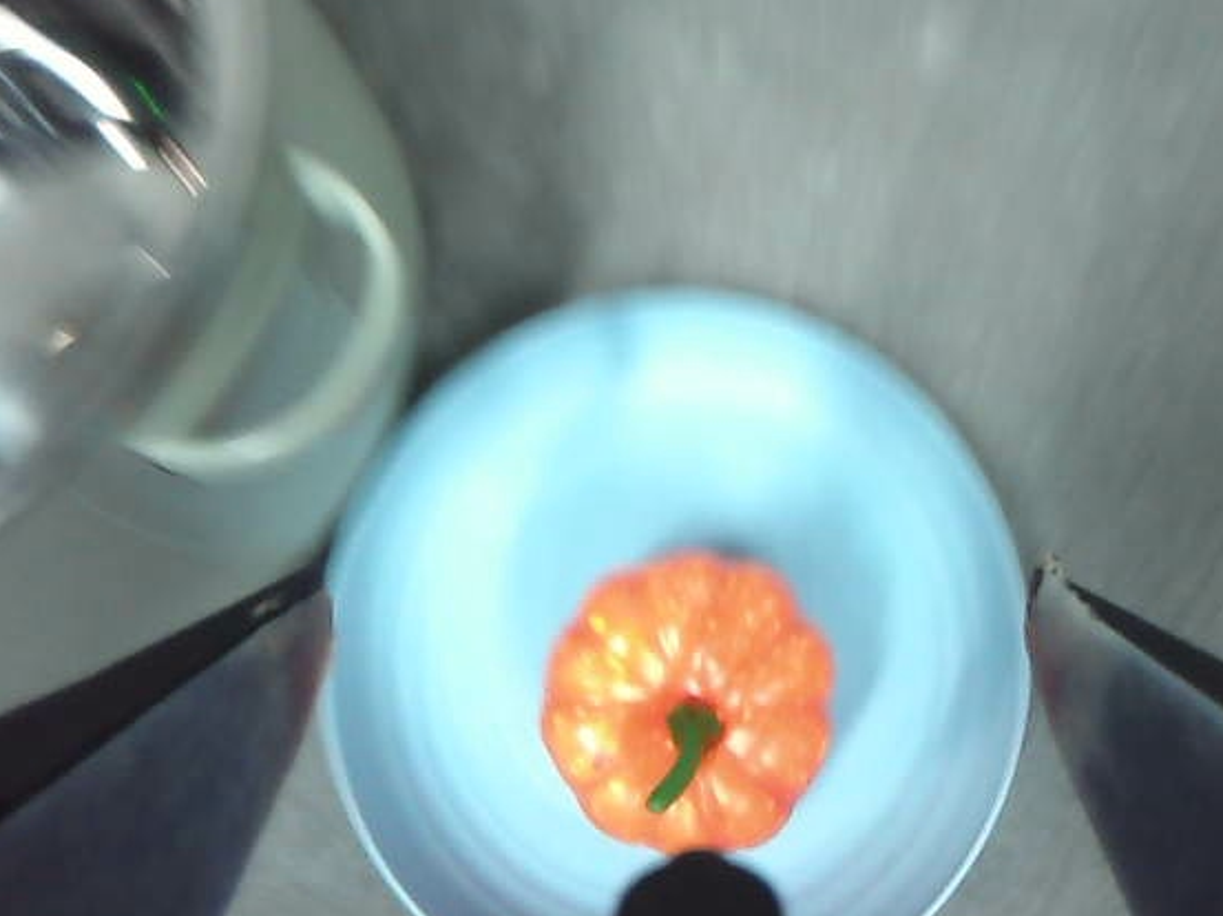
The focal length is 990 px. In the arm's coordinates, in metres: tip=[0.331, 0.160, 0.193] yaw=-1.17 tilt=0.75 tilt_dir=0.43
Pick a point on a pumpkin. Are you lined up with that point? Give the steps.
Pumpkin: at (688, 726)
Spot straight below the gripper: (688, 687)
Gap right in the image ≈ 0.000 m
Gap up in the image ≈ -0.010 m
Image right, in the arm's axes = (cos(yaw), sin(yaw)) = (cos(-1.17), sin(-1.17)) = (0.390, -0.921)
Image up, in the arm's axes = (-sin(yaw), cos(yaw)) = (0.921, 0.390)
Move = gap right × image right + gap up × image up = 0.000 × (0.390, -0.921) + (-0.010) × (0.921, 0.390) = (-0.009, -0.004) m
Target = tip + move = (0.331, 0.160) + (-0.009, -0.004) = (0.322, 0.156) m
Length of the move = √((-0.009)² + (-0.004)²) = 0.010 m
Lined up (within 0.02 m)? 0.010 < 0.02, so yes
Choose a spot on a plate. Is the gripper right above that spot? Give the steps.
Plate: at (666, 428)
Spot straight below the gripper: (688, 687)
Gap right in the image ≈ -0.008 m
Gap up in the image ≈ 0.085 m
Image right, in the arm's axes = (cos(yaw), sin(yaw)) = (cos(-1.17), sin(-1.17)) = (0.390, -0.921)
Image up, in the arm's axes = (-sin(yaw), cos(yaw)) = (0.921, 0.390)
Move = gap right × image right + gap up × image up = -0.008 × (0.390, -0.921) + 0.085 × (0.921, 0.390) = (0.075, 0.041) m
Target = tip + move = (0.331, 0.160) + (0.075, 0.041) = (0.406, 0.201) m
Length of the move = √(0.075² + 0.041²) = 0.085 m
Lined up (within 0.02 m)? 0.085 ≥ 0.02, so no
